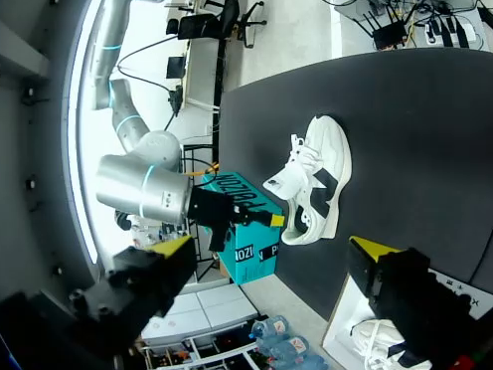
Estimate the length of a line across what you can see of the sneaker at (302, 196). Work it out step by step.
True span: about 28.4 cm
Opposite edges: (290, 244), (324, 116)
Span in the image = sqrt((324 - 290)^2 + (244 - 116)^2) = 132 px
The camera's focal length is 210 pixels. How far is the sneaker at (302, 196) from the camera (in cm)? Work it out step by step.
Distance from the camera = focal length * true span / span in the image = 210 * 28.4 / 132 = 45.2 cm
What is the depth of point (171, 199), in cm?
31.6
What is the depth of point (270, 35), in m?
1.971
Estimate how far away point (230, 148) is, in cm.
102.5
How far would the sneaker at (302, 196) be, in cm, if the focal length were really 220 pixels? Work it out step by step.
Distance from the camera = focal length * true span / span in the image = 220 * 28.4 / 132 = 47.3 cm
